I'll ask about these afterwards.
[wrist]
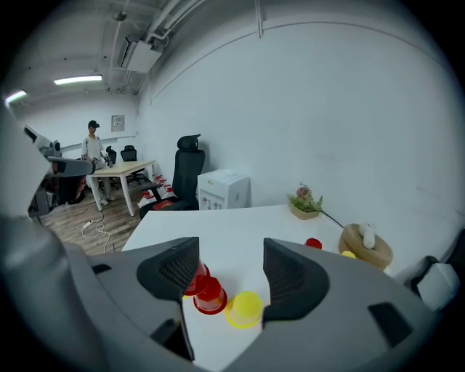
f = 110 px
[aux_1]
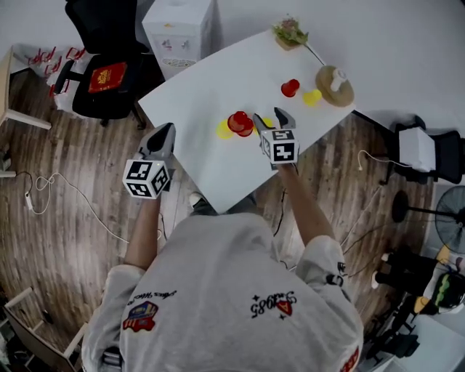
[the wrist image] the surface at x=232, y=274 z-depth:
244 mm
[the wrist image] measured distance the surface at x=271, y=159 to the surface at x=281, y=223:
467 mm
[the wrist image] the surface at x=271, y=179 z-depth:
789 mm
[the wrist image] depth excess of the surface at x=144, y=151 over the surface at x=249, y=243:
2357 mm
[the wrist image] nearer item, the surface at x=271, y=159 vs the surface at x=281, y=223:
the surface at x=281, y=223
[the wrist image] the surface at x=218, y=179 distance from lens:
725 mm
